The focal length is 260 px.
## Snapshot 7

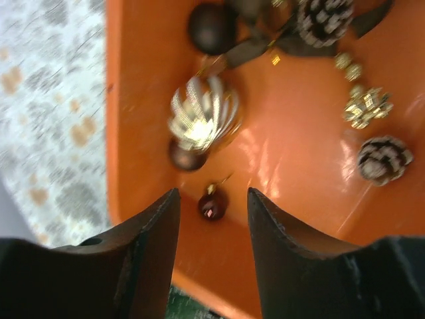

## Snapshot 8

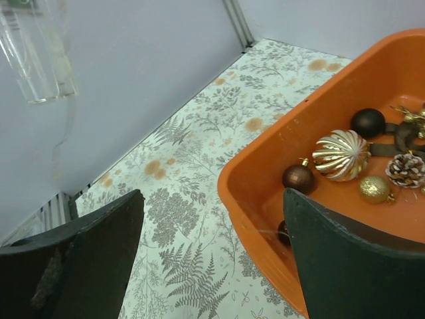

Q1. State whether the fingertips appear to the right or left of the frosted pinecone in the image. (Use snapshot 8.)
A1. Left

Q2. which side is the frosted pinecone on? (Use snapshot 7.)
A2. Right

